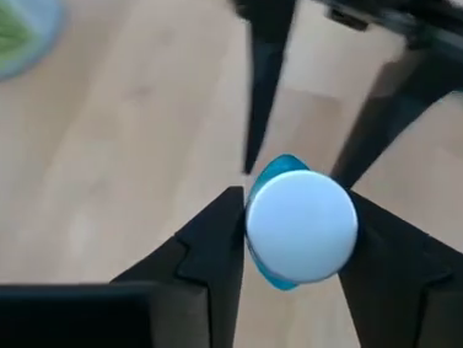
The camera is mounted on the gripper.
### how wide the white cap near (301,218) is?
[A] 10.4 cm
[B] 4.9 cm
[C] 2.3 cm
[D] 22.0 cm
C

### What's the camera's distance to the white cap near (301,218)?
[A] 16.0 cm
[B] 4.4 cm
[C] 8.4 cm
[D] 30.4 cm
C

